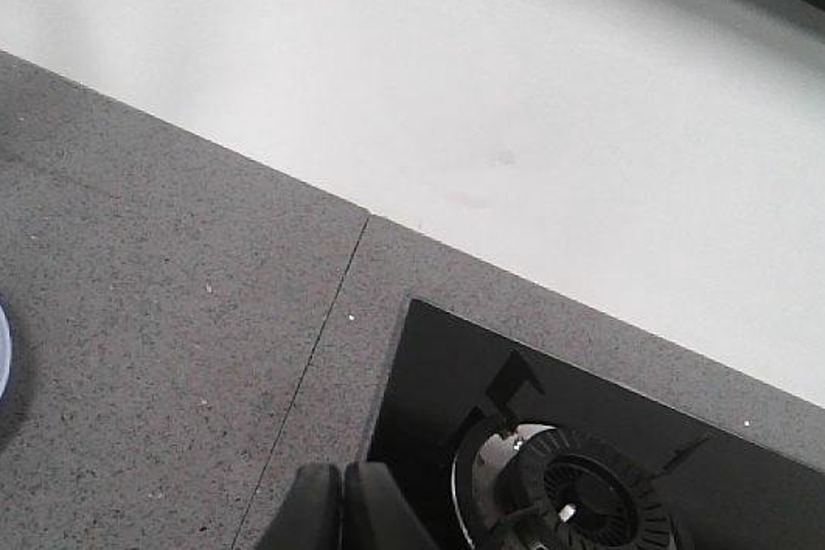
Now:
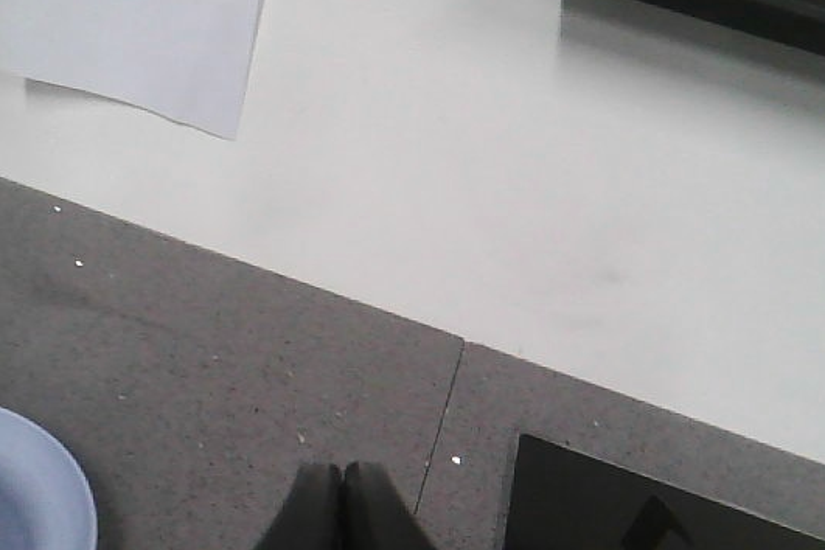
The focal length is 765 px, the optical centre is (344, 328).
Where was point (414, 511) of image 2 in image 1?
[309, 358]
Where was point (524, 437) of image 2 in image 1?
[414, 301]
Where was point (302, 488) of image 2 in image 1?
on the gripper
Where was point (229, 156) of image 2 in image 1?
[147, 5]
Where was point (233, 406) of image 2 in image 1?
[144, 254]
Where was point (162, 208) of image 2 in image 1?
[76, 55]
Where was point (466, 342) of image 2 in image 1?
[371, 214]
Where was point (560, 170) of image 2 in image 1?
[468, 51]
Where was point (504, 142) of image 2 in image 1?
[418, 18]
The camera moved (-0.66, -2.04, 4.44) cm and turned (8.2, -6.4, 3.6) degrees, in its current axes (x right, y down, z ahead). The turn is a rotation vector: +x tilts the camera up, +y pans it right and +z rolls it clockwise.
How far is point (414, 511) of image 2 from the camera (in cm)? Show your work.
Same point in image 1: (309, 358)
Lens distortion: small
With the camera's turn undone = (309, 358) rotated by (-8.2, 6.4, -3.6) degrees = (400, 469)
Disparity in y = 469 − 511 = -42 px
Pixels from centre = 469 − 328 = 141 px
Depth = (focal length × move down − pixels from centre × move ahead) / disparity = (765 × (-2.04) − 141 × 4.44) / (-42) = (-1560.6 − 626.04) / (-42) = -2186.64 / (-42) = 52.1 cm
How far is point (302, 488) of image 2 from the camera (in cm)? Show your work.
Same point in image 1: it moves with the camera, so can't triangulate
Depth by eye ≈ 10.4 cm
